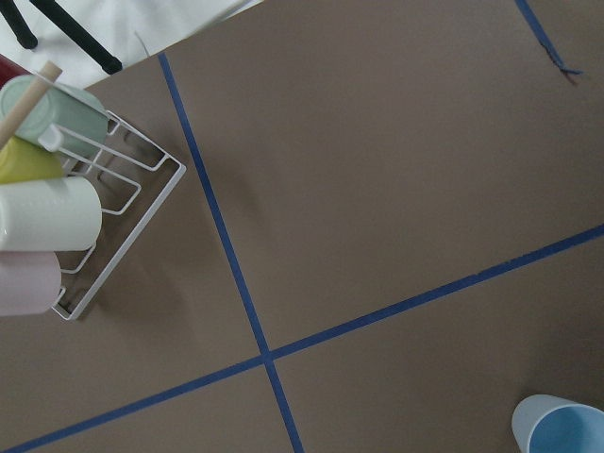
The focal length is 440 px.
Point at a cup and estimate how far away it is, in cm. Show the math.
Pixel: (47, 214)
Endpoints: (50, 179), (50, 250)
Span in the image = 250 - 179 = 71 px
True span ≈ 6.5 cm
Distance from the camera = focal length * true span / span in the image = 440 * 6.5 / 71 = 40.3 cm
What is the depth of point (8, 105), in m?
0.381
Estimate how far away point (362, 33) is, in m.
0.500
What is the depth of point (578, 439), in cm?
39.2
